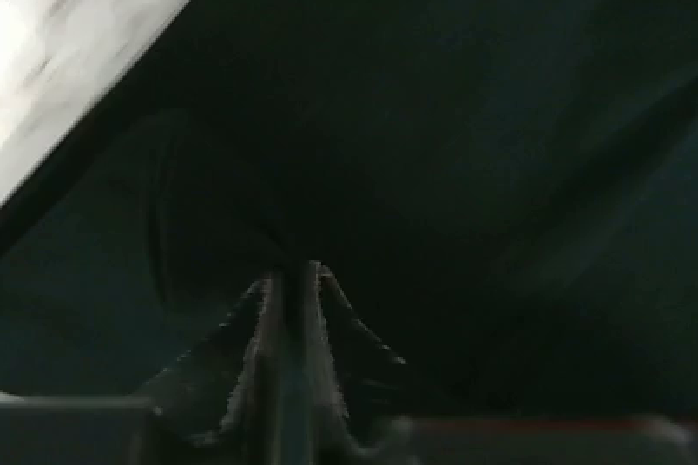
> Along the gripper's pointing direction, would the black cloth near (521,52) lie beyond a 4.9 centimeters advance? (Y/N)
Y
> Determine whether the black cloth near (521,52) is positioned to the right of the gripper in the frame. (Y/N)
Y
